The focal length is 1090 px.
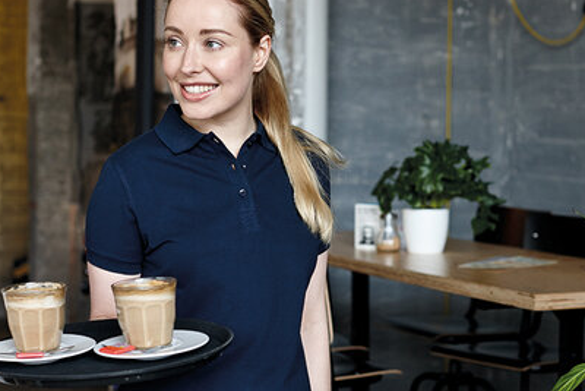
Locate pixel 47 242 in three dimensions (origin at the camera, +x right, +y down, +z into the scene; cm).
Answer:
(-179, 34, 804)

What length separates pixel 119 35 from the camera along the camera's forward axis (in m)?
5.12

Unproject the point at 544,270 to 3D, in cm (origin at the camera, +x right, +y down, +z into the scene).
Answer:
(80, 24, 343)

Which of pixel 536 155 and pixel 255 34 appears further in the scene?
pixel 536 155

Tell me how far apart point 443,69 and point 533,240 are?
4.49ft

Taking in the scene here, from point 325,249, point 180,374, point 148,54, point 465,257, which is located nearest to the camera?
point 180,374

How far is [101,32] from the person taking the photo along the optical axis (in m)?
6.76

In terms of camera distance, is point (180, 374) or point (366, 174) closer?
point (180, 374)

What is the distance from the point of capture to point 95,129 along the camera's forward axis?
21.1ft

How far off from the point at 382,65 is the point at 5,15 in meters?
4.42

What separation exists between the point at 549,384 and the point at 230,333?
3302 millimetres

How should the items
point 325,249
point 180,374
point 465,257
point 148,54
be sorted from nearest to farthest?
point 180,374
point 325,249
point 465,257
point 148,54

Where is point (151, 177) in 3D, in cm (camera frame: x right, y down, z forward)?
(-22, -3, 174)

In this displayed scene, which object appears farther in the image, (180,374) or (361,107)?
(361,107)

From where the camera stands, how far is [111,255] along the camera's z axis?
172cm

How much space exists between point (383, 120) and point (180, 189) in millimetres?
3370

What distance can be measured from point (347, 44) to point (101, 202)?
3.37m

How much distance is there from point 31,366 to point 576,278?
6.84 ft

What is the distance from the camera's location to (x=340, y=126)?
4.98 metres

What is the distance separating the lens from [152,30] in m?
4.64

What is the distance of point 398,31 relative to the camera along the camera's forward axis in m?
5.05

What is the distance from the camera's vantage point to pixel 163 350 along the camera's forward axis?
1514 millimetres

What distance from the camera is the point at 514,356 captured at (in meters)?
3.81
